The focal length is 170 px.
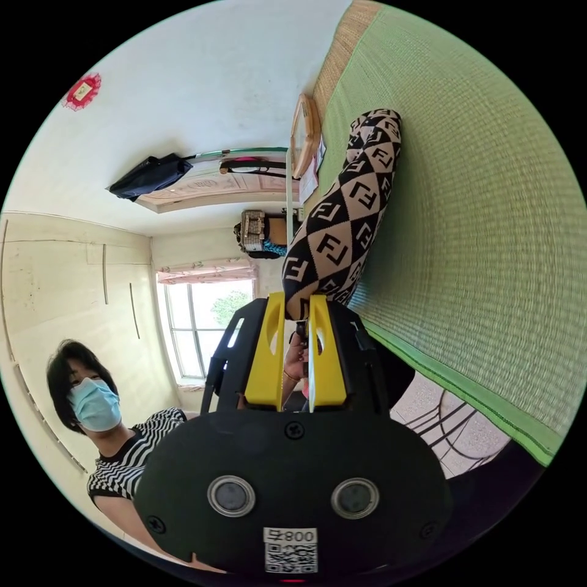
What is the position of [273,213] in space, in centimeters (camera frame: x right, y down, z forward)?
(-33.8, -130.6, 240.3)

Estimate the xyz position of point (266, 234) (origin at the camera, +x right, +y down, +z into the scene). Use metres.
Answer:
(-0.430, -0.950, 2.365)

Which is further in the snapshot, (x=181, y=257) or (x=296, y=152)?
(x=181, y=257)

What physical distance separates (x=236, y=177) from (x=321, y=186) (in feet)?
4.107

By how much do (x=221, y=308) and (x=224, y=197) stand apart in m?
2.246

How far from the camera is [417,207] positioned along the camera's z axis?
0.627 feet

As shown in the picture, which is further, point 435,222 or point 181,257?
point 181,257

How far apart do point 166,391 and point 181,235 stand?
3.572 metres

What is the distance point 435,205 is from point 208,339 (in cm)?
417.3

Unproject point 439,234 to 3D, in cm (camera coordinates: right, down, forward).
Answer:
(18.3, -8.3, 16.2)

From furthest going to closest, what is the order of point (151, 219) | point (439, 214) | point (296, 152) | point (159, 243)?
point (159, 243), point (151, 219), point (296, 152), point (439, 214)

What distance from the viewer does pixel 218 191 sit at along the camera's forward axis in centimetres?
166.1

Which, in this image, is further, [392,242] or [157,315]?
[157,315]

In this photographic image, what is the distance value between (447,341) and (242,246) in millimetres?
2534

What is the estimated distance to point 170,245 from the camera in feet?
9.058

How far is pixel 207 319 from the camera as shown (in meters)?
3.450

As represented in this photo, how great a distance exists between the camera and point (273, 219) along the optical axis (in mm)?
2369

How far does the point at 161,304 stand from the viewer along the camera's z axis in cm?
306.9

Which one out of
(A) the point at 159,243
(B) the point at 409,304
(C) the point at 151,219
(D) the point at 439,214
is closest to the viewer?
(D) the point at 439,214

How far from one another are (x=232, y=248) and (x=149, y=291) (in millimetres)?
2039

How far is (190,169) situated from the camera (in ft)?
3.334

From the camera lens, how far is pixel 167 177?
0.875 metres

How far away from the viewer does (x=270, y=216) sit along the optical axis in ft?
7.946
